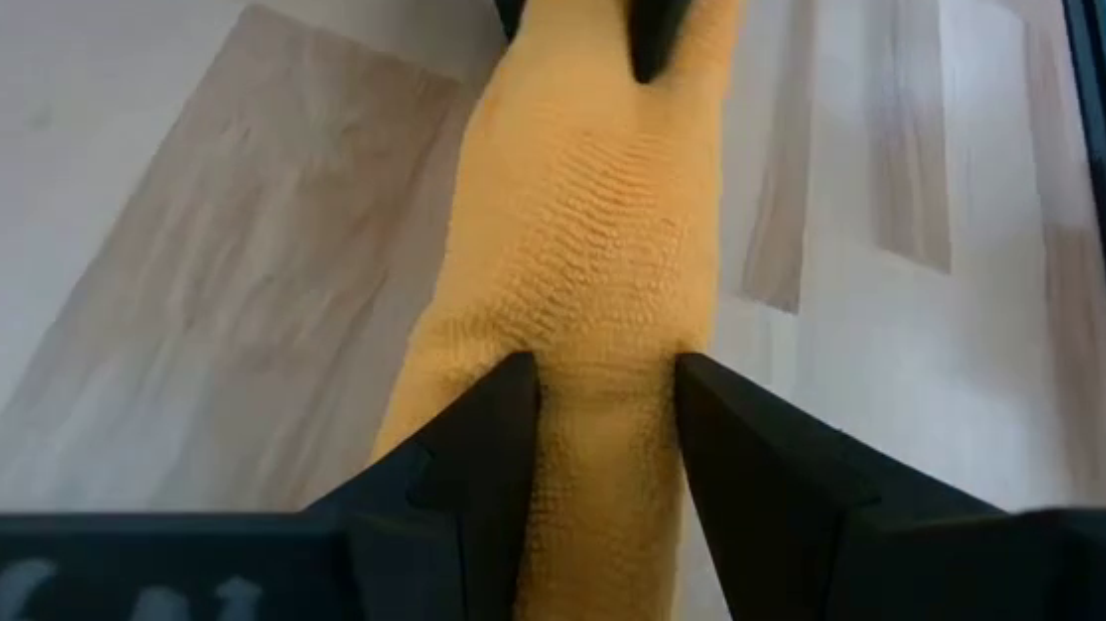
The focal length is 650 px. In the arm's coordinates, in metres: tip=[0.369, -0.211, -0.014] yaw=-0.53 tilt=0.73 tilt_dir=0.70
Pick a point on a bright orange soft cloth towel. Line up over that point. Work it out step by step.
Bright orange soft cloth towel: at (578, 276)
Going straight down, the gripper lands at: (597, 384)
Offset right in the image: about -0.005 m
Offset up in the image: about 0.017 m
Image right, in the arm's axes = (cos(yaw), sin(yaw)) = (cos(-0.53), sin(-0.53)) = (0.863, -0.506)
Image up, in the arm's axes = (-sin(yaw), cos(yaw)) = (0.506, 0.863)
Move = offset right * image right + offset up * image up = -0.005 * (0.863, -0.506) + 0.017 * (0.506, 0.863) = (0.004, 0.017) m
Goal = tip + move = (0.369, -0.211) + (0.004, 0.017) = (0.373, -0.194) m
Length of the move = sqrt(0.004^2 + 0.017^2) = 0.017 m
Lined up already (within 0.02 m)? 0.017 < 0.02, so yes
